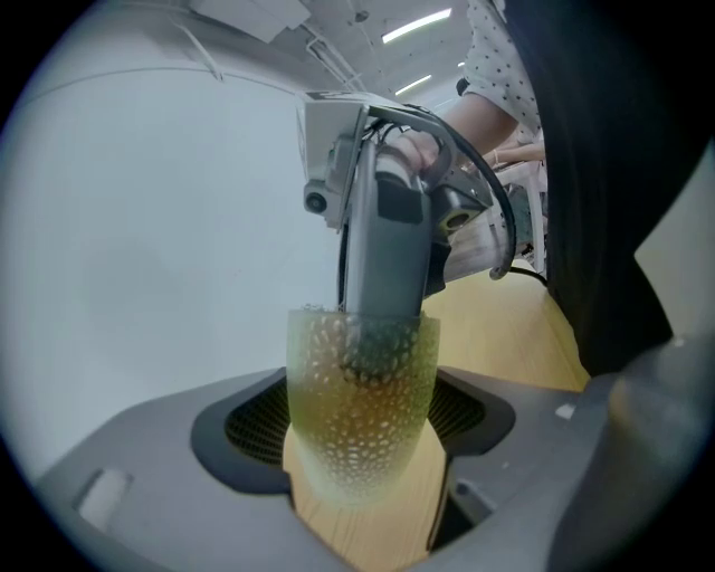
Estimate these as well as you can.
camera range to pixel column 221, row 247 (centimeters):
37
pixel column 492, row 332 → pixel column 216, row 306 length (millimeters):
572
